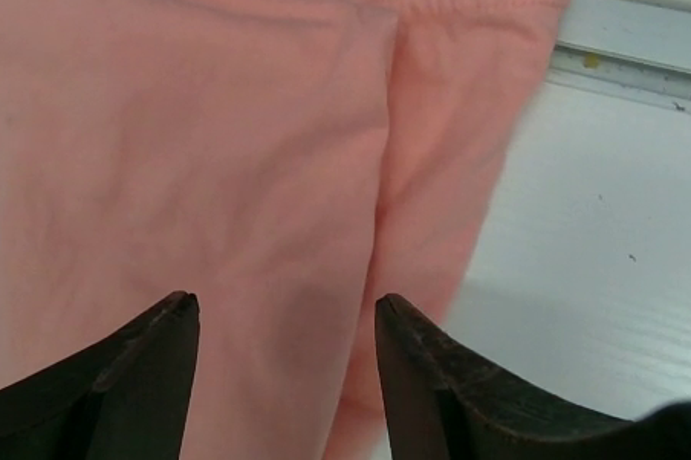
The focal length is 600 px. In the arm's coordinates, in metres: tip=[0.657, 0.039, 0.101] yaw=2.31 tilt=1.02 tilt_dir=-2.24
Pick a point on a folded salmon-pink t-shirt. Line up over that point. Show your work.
Folded salmon-pink t-shirt: at (118, 152)
Where the gripper would land: (324, 301)
Offset right in the picture ≈ -0.070 m
Offset up in the picture ≈ 0.052 m
Picture right, in the arm's axes = (cos(yaw), sin(yaw)) = (cos(2.31), sin(2.31)) = (-0.674, 0.739)
Picture up, in the arm's axes = (-sin(yaw), cos(yaw)) = (-0.739, -0.674)
Move = offset right × picture right + offset up × picture up = -0.070 × (-0.674, 0.739) + 0.052 × (-0.739, -0.674) = (0.009, -0.087) m
Goal = tip + move = (0.657, 0.039) + (0.009, -0.087) = (0.666, -0.048) m
Distance to move = √(0.009² + (-0.087)²) = 0.087 m
Lined up before the move (within 0.02 m)? 0.087 ≥ 0.02, so no
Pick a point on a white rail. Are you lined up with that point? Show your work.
White rail: at (668, 22)
Where the gripper would land: (324, 301)
Offset right in the picture ≈ 0.115 m
Offset up in the picture ≈ 0.094 m
Picture right, in the arm's axes = (cos(yaw), sin(yaw)) = (cos(2.31), sin(2.31)) = (-0.674, 0.739)
Picture up, in the arm's axes = (-sin(yaw), cos(yaw)) = (-0.739, -0.674)
Move = offset right × picture right + offset up × picture up = 0.115 × (-0.674, 0.739) + 0.094 × (-0.739, -0.674) = (-0.147, 0.022) m
Goal = tip + move = (0.657, 0.039) + (-0.147, 0.022) = (0.510, 0.061) m
Distance to move = √((-0.147)² + 0.022²) = 0.149 m
Lined up (within 0.02 m)? 0.149 ≥ 0.02, so no
